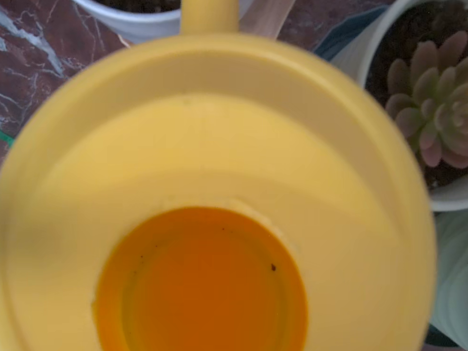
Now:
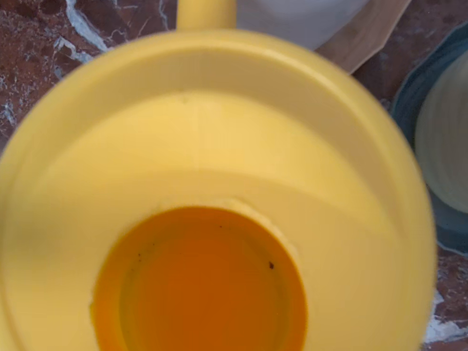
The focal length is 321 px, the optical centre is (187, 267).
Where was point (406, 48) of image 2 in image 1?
[299, 39]
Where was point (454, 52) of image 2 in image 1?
[337, 46]
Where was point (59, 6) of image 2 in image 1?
out of view
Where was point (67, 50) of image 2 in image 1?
out of view
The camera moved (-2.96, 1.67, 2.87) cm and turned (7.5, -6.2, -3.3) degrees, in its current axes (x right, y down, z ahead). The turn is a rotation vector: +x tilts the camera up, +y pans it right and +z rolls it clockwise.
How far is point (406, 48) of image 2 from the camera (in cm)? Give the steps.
Match in image 1: (299, 39)
Lens distortion: small, but non-square pixels can throw off triangulation
Depth by eye ≈ 21.1 cm
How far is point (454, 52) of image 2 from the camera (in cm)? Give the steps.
Match in image 1: (337, 46)
Lens distortion: small, but non-square pixels can throw off triangulation
Depth by eye ≈ 20.0 cm
